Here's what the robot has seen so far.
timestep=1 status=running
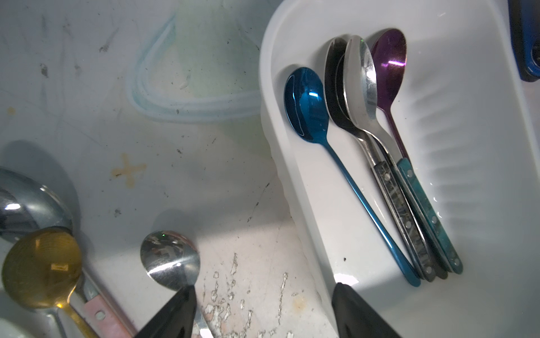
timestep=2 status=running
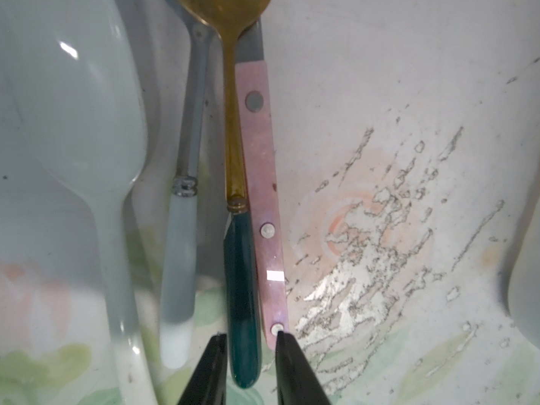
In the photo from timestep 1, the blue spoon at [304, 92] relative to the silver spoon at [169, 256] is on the right.
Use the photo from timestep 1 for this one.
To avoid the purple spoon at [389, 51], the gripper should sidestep left.
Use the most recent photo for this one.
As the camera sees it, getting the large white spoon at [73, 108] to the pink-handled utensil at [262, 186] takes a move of 6 centimetres to the right, 2 centimetres down and 2 centimetres forward.
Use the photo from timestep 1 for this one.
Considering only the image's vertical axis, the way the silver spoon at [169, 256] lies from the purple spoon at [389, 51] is down.
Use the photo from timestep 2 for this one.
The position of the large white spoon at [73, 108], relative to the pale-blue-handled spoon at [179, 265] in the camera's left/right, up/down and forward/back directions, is 3 centimetres to the left, 5 centimetres up and 2 centimetres back.
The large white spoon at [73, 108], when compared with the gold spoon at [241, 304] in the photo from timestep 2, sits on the left.
